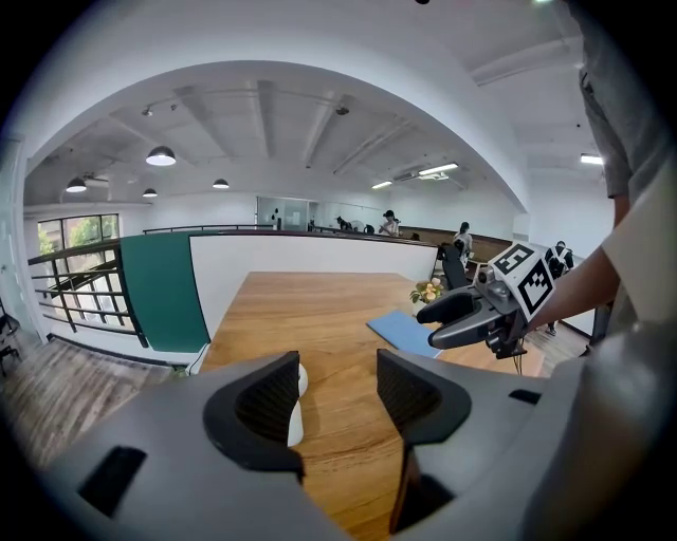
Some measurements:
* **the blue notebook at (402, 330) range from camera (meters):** 0.455
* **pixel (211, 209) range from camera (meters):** 4.676
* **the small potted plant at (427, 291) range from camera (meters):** 0.524
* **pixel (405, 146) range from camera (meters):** 3.430
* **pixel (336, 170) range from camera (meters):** 5.495
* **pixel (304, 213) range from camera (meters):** 5.962
